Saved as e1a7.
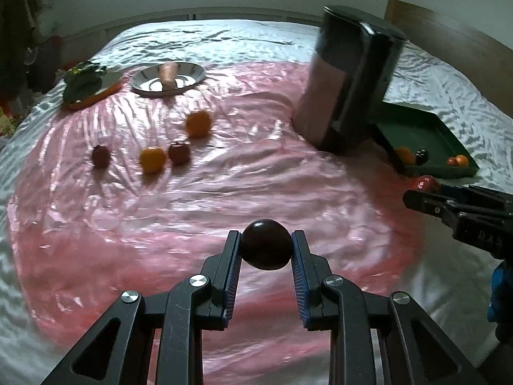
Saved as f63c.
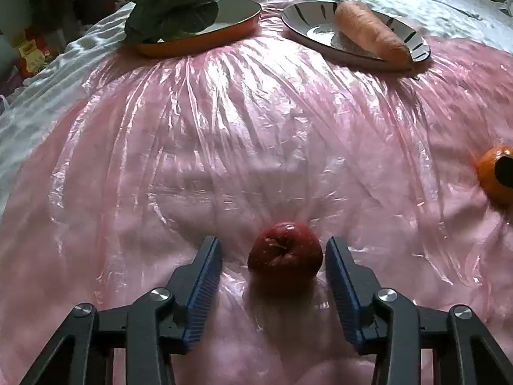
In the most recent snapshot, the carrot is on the right.
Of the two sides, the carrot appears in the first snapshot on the left.
